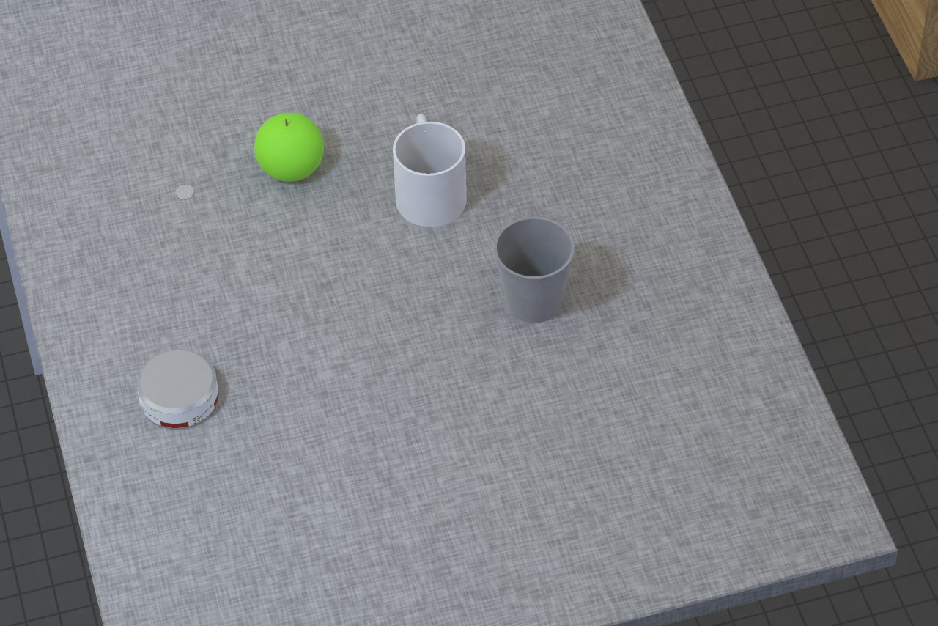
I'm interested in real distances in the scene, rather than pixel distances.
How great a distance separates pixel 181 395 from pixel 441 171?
0.385 m

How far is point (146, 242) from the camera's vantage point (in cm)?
299.4

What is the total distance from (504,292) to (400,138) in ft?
0.723

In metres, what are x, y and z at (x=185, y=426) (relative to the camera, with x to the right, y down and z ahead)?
(-0.302, 0.121, 2.828)

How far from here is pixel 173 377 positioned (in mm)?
2832

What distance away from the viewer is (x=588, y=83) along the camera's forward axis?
123.38 inches

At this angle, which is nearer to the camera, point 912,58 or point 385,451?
point 385,451

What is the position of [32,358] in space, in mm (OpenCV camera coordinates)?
(-622, 65, 3794)

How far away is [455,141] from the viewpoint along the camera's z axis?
2984mm

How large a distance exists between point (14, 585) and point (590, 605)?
46.37 inches

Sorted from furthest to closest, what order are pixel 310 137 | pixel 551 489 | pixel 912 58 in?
1. pixel 912 58
2. pixel 310 137
3. pixel 551 489

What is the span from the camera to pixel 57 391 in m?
2.866

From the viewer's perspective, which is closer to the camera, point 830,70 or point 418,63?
point 418,63

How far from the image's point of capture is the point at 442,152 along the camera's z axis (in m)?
3.015

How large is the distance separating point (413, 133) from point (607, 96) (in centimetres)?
26.7

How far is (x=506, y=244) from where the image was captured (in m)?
2.890

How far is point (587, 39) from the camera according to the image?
10.428 feet

